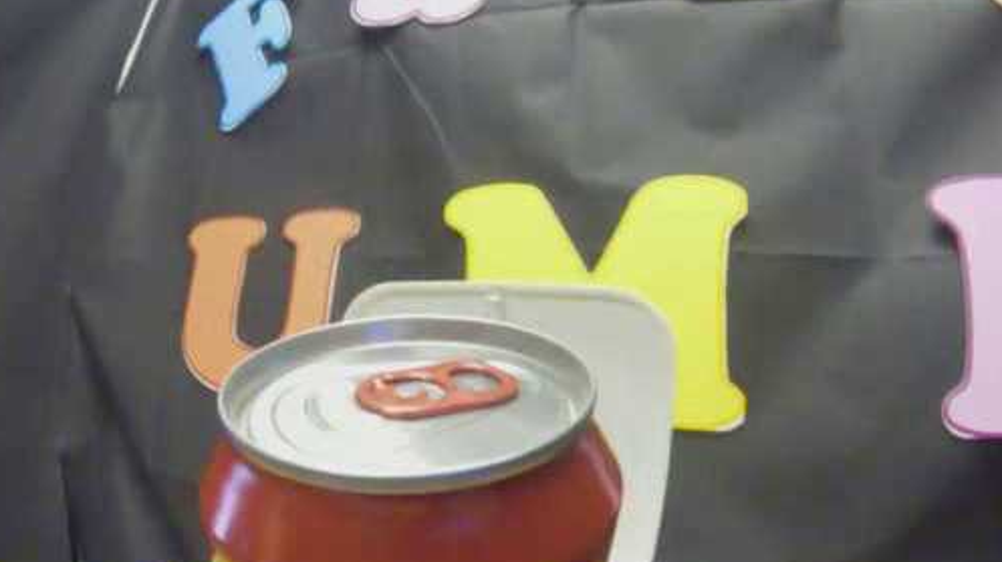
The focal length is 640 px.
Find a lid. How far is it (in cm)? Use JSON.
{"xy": [412, 403], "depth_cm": 9.2}
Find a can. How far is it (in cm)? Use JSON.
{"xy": [412, 484], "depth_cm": 7.7}
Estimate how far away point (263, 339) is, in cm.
89.2
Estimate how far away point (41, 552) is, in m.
1.022
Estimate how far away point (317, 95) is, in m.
0.882
